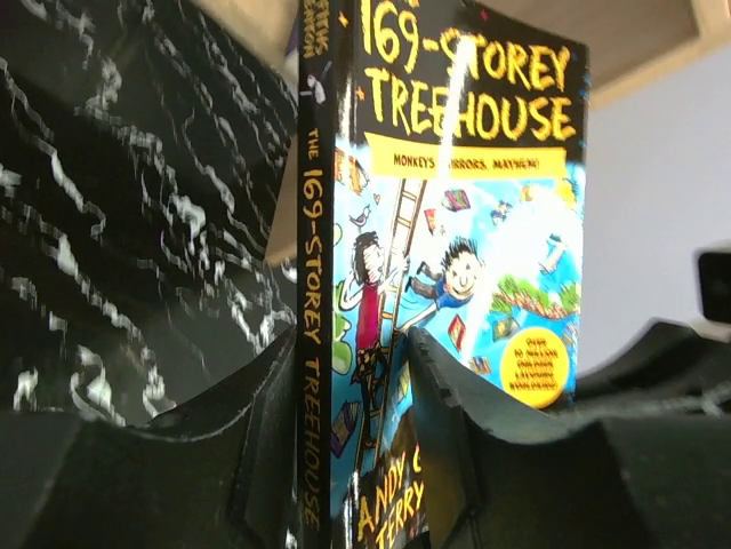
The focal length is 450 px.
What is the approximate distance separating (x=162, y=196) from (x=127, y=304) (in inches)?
4.54

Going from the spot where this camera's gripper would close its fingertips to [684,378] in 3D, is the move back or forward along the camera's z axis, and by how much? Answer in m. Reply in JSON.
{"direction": "forward", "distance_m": 0.039}

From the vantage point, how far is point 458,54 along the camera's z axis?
0.145m

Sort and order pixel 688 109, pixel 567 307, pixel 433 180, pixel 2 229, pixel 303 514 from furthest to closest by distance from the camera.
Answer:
pixel 688 109
pixel 2 229
pixel 567 307
pixel 433 180
pixel 303 514

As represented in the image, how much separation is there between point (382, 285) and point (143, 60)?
0.461 metres

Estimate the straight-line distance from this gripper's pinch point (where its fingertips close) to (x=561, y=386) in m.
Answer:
0.093

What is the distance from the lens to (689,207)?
497 mm

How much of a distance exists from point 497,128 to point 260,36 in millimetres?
189

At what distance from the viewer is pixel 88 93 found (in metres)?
0.402

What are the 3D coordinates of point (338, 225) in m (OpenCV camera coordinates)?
(-0.008, -0.014, 0.117)

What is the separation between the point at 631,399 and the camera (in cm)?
18.4

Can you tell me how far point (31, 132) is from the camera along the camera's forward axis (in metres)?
0.356

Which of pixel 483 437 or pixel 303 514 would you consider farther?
pixel 303 514

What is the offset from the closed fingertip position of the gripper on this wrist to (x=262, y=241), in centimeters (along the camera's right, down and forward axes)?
(-11.8, -6.1, 35.8)

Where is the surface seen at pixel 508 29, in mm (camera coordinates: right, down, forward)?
(49, -87, 154)

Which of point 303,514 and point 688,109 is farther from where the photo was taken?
point 688,109

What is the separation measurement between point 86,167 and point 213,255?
0.134m

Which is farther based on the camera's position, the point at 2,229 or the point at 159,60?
the point at 159,60

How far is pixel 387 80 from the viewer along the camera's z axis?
128 mm

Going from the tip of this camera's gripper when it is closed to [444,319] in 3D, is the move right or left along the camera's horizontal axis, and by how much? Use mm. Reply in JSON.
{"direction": "right", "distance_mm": 29}

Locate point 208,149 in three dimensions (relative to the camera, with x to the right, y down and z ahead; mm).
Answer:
(-175, -142, 487)

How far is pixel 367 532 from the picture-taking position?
13.6 centimetres

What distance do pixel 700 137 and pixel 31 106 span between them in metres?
0.636

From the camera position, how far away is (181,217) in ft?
1.435

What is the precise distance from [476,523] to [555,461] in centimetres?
3.2

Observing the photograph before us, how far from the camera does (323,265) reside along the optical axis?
0.118m

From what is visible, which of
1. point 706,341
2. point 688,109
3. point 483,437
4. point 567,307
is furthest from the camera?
point 688,109
